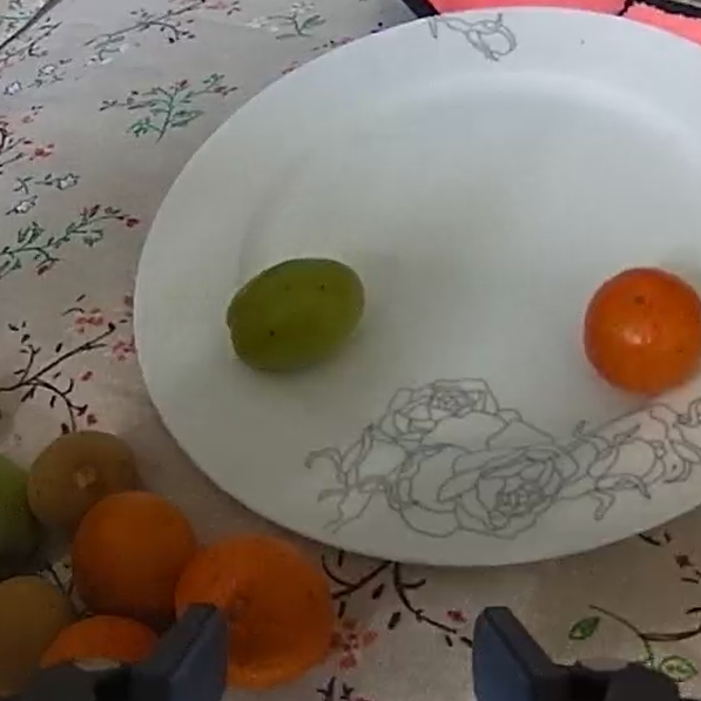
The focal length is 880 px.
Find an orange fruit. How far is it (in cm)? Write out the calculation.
Pixel: (258, 605)
Endpoints: (214, 544), (308, 672)
Size in pixels = sqrt((308 - 214)^2 + (672 - 544)^2) = 159 px
Actual size: about 3.3 cm
Distance = focal length * actual size / size in pixels = 880 * 3.3 / 159 = 18.3 cm
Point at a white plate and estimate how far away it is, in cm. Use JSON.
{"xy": [478, 160], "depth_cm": 26.0}
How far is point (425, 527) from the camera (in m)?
0.191
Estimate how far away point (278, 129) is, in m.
0.280
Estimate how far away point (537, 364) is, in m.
0.217
